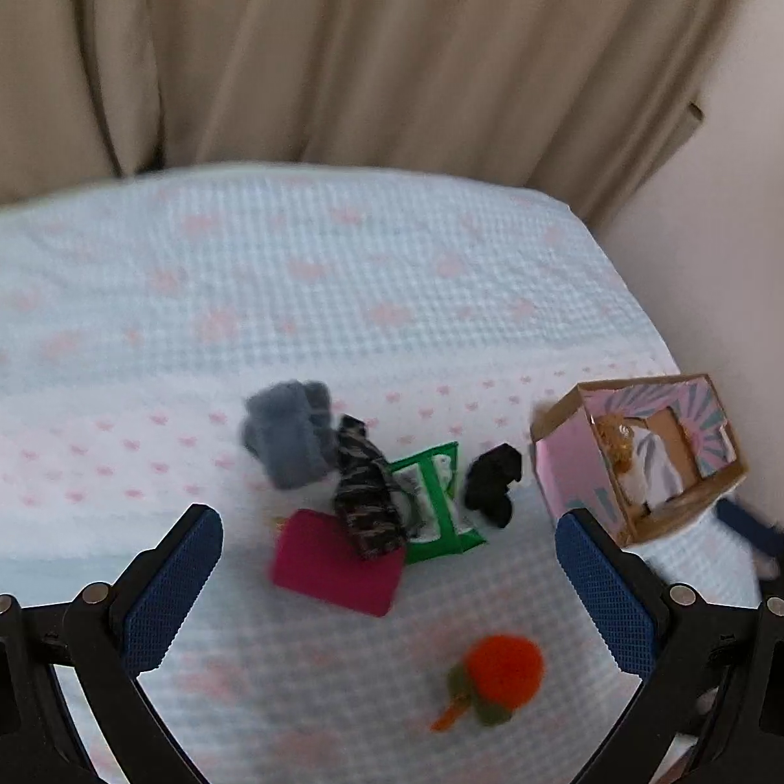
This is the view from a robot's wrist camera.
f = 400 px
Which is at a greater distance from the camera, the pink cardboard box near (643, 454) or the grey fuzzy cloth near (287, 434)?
Looks like the pink cardboard box.

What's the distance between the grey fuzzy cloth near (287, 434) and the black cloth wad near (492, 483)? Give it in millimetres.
The distance is about 209 millimetres.

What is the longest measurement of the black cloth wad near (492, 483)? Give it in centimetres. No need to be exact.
About 8 centimetres, I think.

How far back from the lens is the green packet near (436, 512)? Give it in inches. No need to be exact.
Approximately 13 inches.

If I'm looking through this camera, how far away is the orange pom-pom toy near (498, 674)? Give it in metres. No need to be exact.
Approximately 0.28 metres.

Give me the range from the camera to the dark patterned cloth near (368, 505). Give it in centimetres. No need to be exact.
Close to 30 centimetres.

